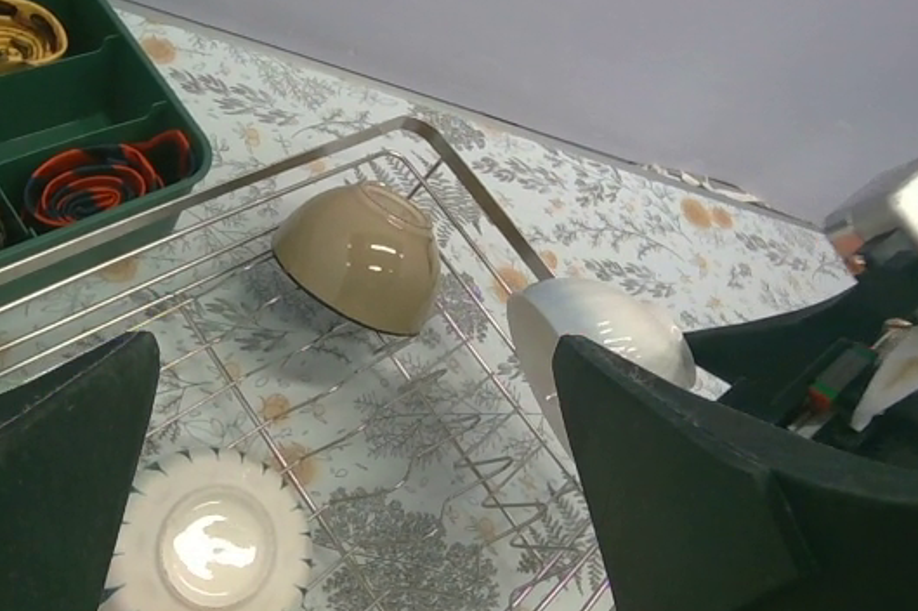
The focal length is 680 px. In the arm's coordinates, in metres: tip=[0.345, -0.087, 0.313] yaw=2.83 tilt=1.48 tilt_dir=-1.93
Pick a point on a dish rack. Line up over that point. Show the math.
Dish rack: at (457, 565)
Spot straight below the gripper: (171, 542)
Gap right in the image ≈ 0.195 m
Gap up in the image ≈ 0.018 m (as if seen from straight overhead; perspective puts the point's pixel below the landing spot)
Image right, in the arm's axes = (cos(yaw), sin(yaw)) = (cos(2.83), sin(2.83)) = (-0.952, 0.307)
Image up, in the arm's axes = (-sin(yaw), cos(yaw)) = (-0.307, -0.952)
Move = gap right × image right + gap up × image up = 0.195 × (-0.952, 0.307) + 0.018 × (-0.307, -0.952) = (-0.191, 0.043) m
New position = tip + move = (0.345, -0.087) + (-0.191, 0.043) = (0.154, -0.044) m
Distance to move = √((-0.191)² + 0.043²) = 0.196 m
Lined up to begin with (within 0.02 m)? 0.196 ≥ 0.02, so no
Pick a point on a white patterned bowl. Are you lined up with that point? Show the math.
White patterned bowl: at (207, 582)
Spot straight below the gripper: (171, 542)
Gap right in the image ≈ 0.018 m
Gap up in the image ≈ -0.016 m
Image right, in the arm's axes = (cos(yaw), sin(yaw)) = (cos(2.83), sin(2.83)) = (-0.952, 0.307)
Image up, in the arm's axes = (-sin(yaw), cos(yaw)) = (-0.307, -0.952)
Move = gap right × image right + gap up × image up = 0.018 × (-0.952, 0.307) + (-0.016) × (-0.307, -0.952) = (-0.012, 0.021) m
New position = tip + move = (0.345, -0.087) + (-0.012, 0.021) = (0.333, -0.066) m
Distance to move = √((-0.012)² + 0.021²) = 0.024 m
Lined up (within 0.02 m)? 0.024 ≥ 0.02, so no
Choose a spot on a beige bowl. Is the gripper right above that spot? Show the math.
Beige bowl: at (358, 245)
Spot straight below the gripper: (171, 542)
Gap right in the image ≈ 0.073 m
Gap up in the image ≈ 0.161 m
Image right, in the arm's axes = (cos(yaw), sin(yaw)) = (cos(2.83), sin(2.83)) = (-0.952, 0.307)
Image up, in the arm's axes = (-sin(yaw), cos(yaw)) = (-0.307, -0.952)
Move = gap right × image right + gap up × image up = 0.073 × (-0.952, 0.307) + 0.161 × (-0.307, -0.952) = (-0.119, -0.131) m
New position = tip + move = (0.345, -0.087) + (-0.119, -0.131) = (0.226, -0.218) m
Distance to move = √((-0.119)² + (-0.131)²) = 0.177 m
Lined up (within 0.02 m)? 0.177 ≥ 0.02, so no
